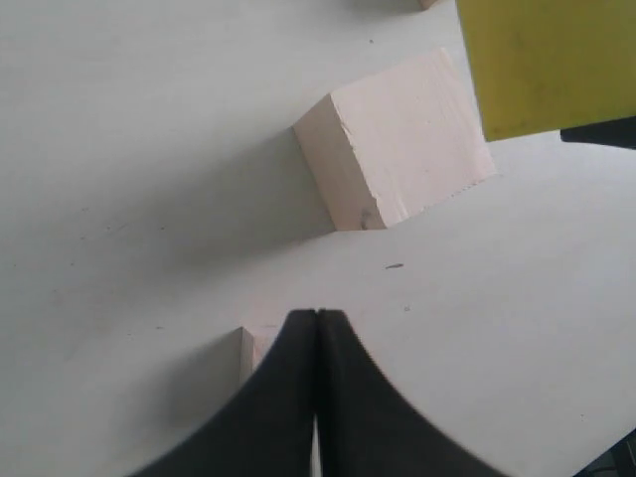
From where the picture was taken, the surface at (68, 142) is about 292 millimeters away.
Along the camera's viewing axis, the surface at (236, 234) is 319 millimeters out.
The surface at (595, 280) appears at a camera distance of 403 millimeters.
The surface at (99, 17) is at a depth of 301 millimeters.
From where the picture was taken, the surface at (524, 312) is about 382 millimeters away.
